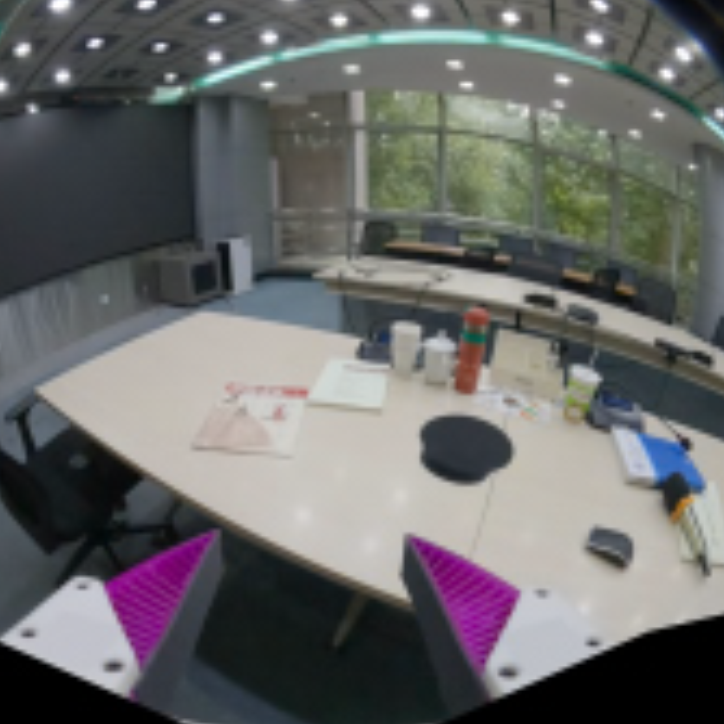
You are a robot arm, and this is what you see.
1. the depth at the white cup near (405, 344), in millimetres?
About 1017 millimetres from the camera.
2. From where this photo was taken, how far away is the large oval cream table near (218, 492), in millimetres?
Somewhere near 613 millimetres.
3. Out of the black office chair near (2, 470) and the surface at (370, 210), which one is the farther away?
the surface at (370, 210)
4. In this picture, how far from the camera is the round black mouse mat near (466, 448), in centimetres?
That's 76.4 centimetres.
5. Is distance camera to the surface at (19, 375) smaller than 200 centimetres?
No.
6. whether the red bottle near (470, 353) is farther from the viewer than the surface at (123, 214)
No.
